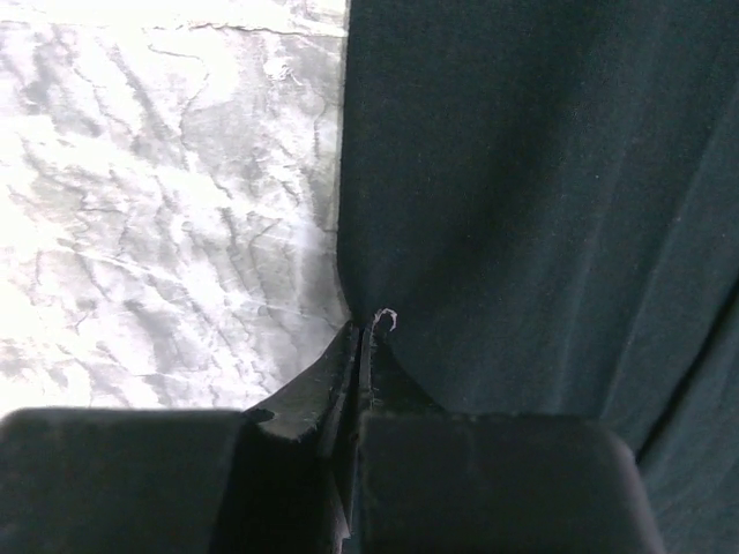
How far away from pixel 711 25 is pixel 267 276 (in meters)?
0.140

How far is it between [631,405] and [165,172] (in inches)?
7.74

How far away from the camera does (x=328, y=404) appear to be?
82 millimetres

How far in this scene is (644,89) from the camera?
0.126 meters

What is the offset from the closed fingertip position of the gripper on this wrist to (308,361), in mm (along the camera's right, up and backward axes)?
(-18, -11, -4)

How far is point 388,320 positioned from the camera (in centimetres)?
14.8

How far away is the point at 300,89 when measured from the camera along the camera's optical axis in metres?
0.111

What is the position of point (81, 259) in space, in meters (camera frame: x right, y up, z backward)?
(-0.080, 0.004, -0.120)

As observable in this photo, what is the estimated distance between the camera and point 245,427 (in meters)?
0.036

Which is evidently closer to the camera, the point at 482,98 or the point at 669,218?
the point at 482,98

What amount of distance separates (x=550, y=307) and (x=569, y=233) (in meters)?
0.027

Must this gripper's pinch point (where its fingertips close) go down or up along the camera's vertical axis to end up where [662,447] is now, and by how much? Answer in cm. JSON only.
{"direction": "down", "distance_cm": 6.0}

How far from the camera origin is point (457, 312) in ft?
0.488

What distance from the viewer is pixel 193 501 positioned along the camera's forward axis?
0.099ft

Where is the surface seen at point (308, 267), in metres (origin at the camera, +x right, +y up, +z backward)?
(-0.021, 0.002, -0.136)

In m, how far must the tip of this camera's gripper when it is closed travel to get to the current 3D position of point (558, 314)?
0.068

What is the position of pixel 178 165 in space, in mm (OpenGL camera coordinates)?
(-51, 27, -114)

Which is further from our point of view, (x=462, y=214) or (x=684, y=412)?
(x=684, y=412)

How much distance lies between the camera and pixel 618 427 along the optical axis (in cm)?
19.7

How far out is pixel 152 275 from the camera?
5.00 inches

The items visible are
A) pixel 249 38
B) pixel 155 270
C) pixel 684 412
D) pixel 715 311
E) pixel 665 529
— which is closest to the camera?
pixel 249 38

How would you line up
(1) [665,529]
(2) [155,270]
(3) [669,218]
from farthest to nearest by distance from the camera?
(1) [665,529], (3) [669,218], (2) [155,270]

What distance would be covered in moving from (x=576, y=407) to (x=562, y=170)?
10.6 cm

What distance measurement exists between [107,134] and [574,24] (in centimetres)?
11.8

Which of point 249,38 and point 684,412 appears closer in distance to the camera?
point 249,38

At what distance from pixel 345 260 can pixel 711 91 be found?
4.62 inches

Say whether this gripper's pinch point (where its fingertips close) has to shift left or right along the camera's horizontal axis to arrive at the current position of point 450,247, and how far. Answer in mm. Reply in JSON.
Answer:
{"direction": "right", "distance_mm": 27}
